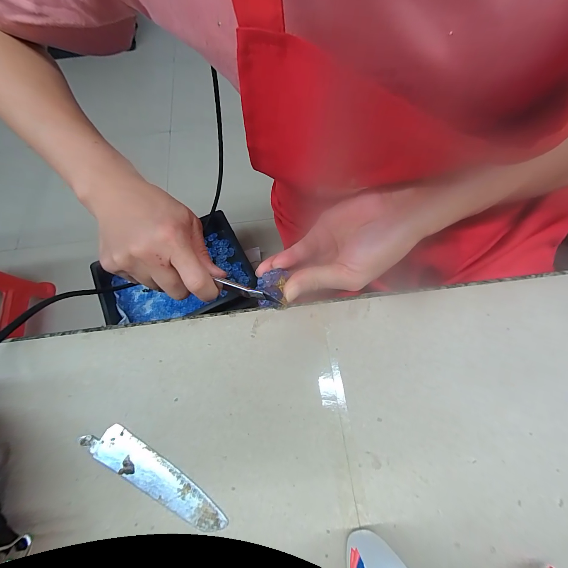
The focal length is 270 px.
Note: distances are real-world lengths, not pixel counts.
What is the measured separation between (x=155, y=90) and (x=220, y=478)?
1.599m

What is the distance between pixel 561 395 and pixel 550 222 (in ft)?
0.635

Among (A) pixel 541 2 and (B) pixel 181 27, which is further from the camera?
(B) pixel 181 27

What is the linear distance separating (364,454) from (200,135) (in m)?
1.640

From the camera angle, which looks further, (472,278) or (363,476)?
(472,278)

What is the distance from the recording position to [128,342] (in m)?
0.200

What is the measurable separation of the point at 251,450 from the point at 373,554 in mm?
81

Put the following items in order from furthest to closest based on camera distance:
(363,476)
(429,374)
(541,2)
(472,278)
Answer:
(472,278) → (429,374) → (363,476) → (541,2)

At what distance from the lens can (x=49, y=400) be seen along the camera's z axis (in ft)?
0.607

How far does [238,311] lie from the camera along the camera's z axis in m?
0.210

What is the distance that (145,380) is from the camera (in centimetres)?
18.9

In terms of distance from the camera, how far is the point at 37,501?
16.3cm

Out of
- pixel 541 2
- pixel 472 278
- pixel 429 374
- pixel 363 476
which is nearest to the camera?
pixel 541 2

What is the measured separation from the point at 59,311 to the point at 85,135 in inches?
41.28

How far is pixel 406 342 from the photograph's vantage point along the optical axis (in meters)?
0.197

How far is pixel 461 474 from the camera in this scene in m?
0.166

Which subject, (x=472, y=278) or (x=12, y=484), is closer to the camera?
(x=12, y=484)

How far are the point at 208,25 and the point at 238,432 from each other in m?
0.259

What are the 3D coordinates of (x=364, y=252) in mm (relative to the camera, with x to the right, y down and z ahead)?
(57, -22, 188)

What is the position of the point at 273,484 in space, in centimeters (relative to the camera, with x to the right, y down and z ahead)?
(-0.6, 12.4, 16.5)

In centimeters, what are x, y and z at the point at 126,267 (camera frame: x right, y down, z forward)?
(-11.8, -1.3, 20.1)

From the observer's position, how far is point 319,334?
0.660 feet

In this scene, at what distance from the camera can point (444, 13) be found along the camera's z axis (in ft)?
0.393
